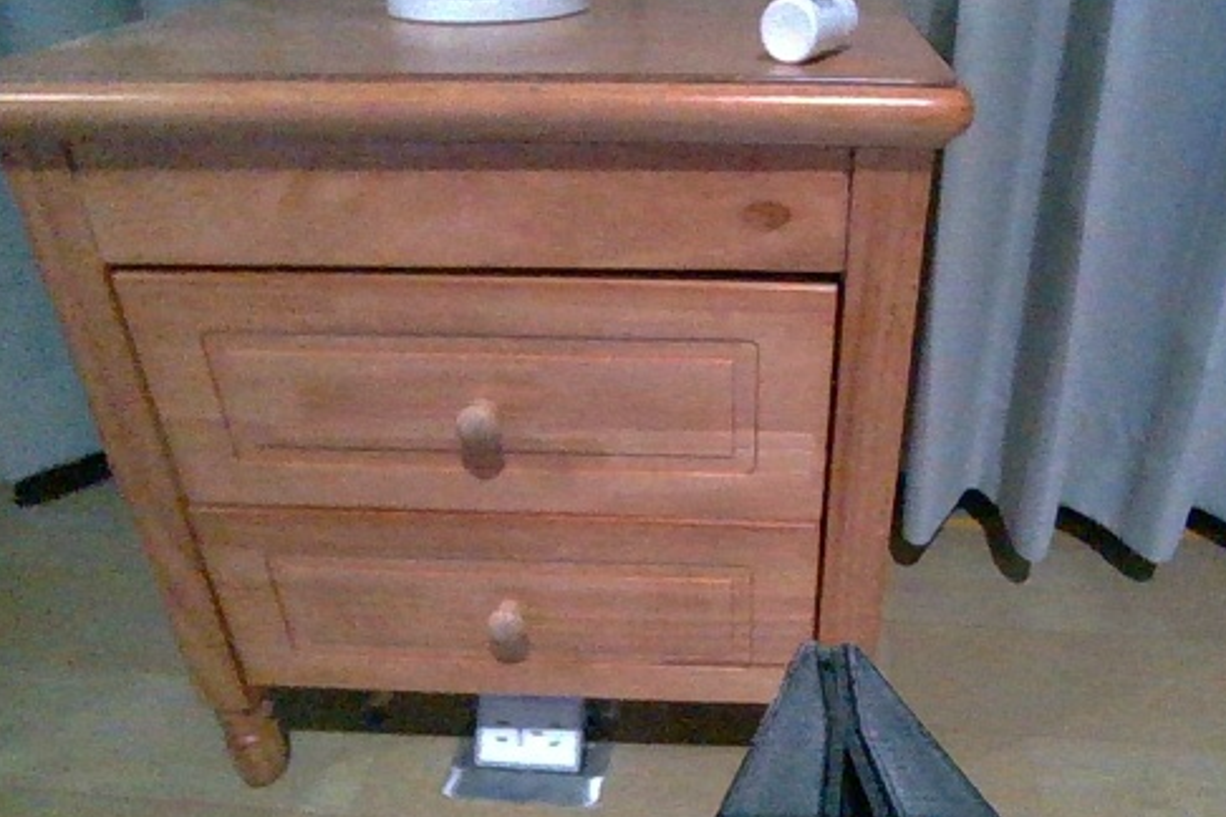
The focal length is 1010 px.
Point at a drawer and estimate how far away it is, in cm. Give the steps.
Position in the image: (303, 392)
Endpoints: (149, 385), (828, 403)
Apparent size = sqrt((828 - 149)**2 + (403 - 385)**2) = 679 px
Actual size ~ 38.0 cm
Depth = focal length * actual size / apparent size = 1010 * 38.0 / 679 = 56.5 cm
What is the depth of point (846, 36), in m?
0.519
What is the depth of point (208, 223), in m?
0.509
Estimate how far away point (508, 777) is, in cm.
76.5
